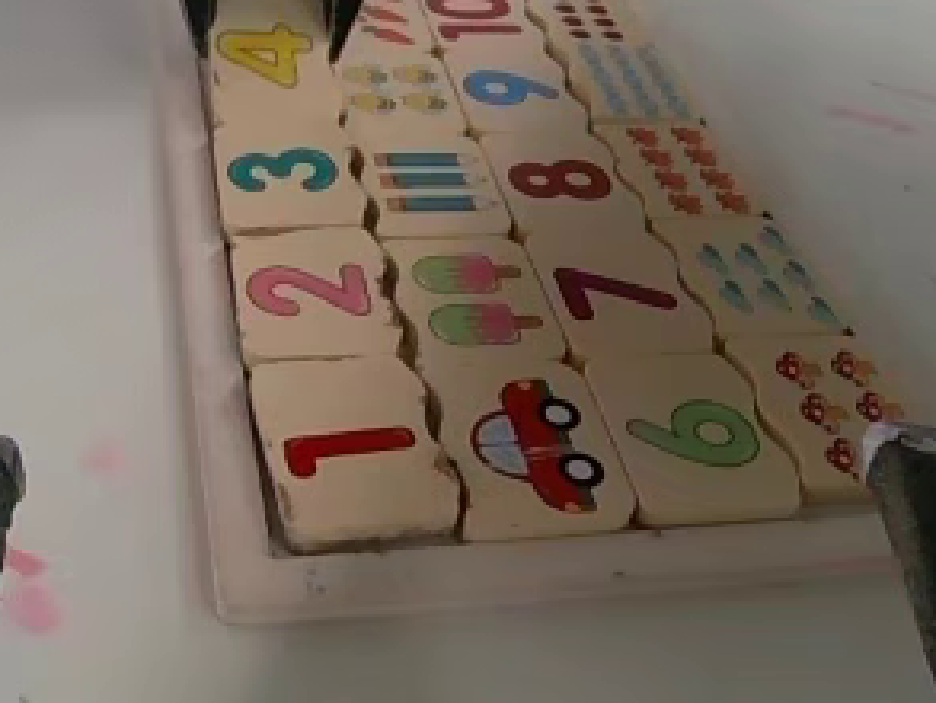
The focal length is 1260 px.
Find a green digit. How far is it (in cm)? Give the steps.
Position in the image: (707, 432)
Edges: (630, 432), (755, 432)
Size in pixels = 755 − 630 = 125 px
Physical size ≈ 2.1 cm
Distance = focal length × physical size ÷ size in pixels = 1260 × 2.1 ÷ 125 = 21.2 cm
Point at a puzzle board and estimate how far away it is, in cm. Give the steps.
Position in the image: (560, 314)
Edges: (183, 309), (814, 267)
Size in pixels = √((814 − 183)² + (309 − 267)²) = 632 px
Physical size ≈ 12.2 cm
Distance = focal length × physical size ÷ size in pixels = 1260 × 12.2 ÷ 632 = 24.3 cm
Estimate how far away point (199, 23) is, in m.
0.287
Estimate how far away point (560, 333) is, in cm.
22.0
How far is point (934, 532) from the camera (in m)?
0.093
